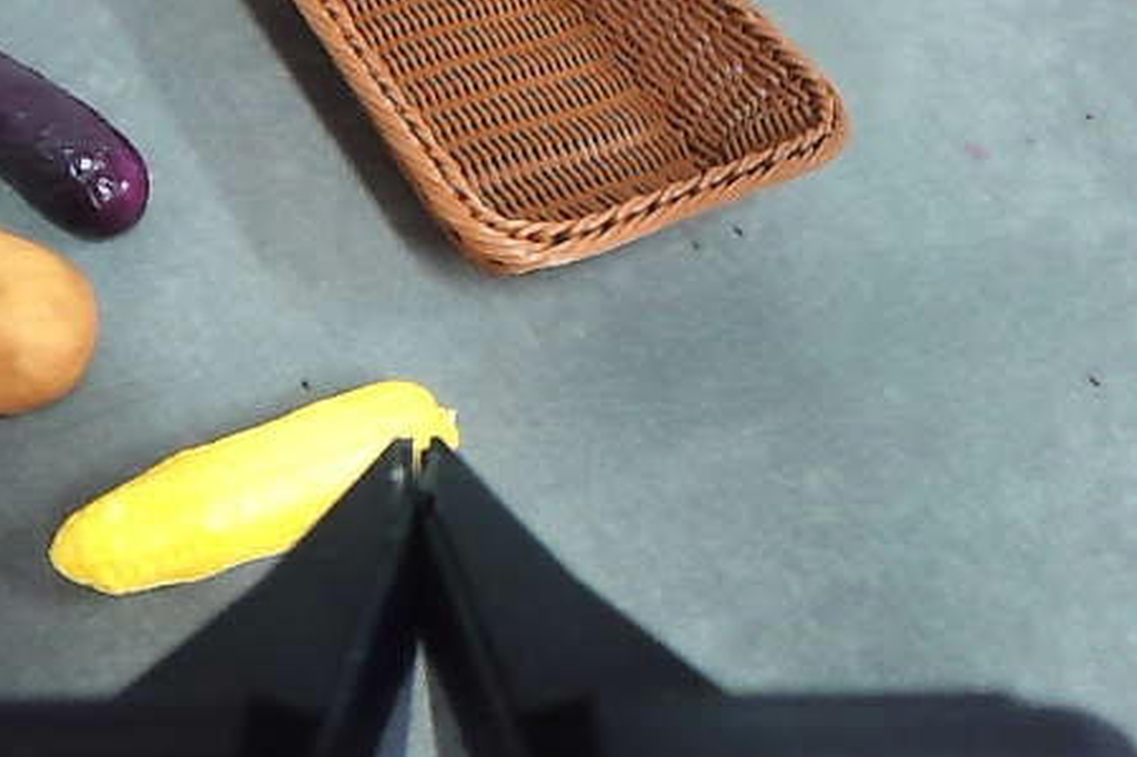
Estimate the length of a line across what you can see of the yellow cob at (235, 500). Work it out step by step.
True size ≈ 13.5 cm
Endpoints: (55, 567), (454, 420)
Size in pixels = √((454 − 55)² + (567 − 420)²) = 425 px
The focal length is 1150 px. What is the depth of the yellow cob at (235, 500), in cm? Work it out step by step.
Distance from the camera = focal length × true size ÷ size in pixels = 1150 × 13.5 ÷ 425 = 36.5 cm
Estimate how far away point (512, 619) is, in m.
0.088
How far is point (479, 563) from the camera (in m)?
0.098
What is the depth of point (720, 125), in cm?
52.8
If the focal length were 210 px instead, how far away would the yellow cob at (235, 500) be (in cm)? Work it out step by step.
Distance from the camera = focal length × true size ÷ size in pixels = 210 × 13.5 ÷ 425 = 6.7 cm
